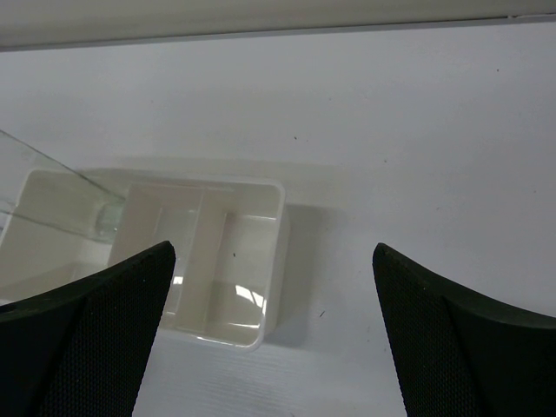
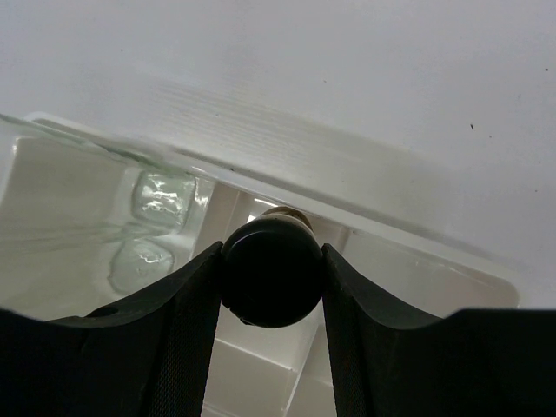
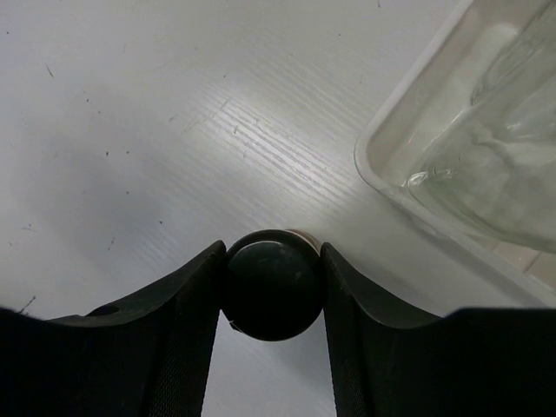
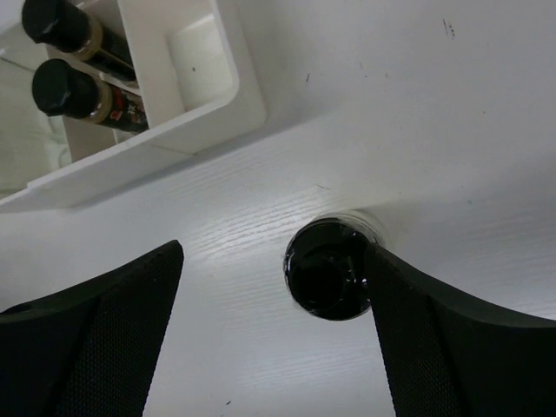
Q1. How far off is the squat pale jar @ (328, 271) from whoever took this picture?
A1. around 15.9 cm

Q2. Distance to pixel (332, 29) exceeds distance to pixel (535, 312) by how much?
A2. around 4.4 cm

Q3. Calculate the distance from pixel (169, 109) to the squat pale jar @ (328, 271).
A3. around 22.5 cm

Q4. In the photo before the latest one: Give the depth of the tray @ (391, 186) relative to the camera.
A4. around 21.6 cm

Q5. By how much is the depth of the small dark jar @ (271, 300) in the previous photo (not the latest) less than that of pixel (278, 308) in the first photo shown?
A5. 21.6 cm

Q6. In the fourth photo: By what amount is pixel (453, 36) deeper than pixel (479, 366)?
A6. around 20.5 cm

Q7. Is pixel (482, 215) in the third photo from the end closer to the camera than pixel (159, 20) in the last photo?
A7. yes

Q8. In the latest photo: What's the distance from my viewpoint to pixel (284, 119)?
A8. around 30.8 cm

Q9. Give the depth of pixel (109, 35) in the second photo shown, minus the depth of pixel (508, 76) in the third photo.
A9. 8.5 cm

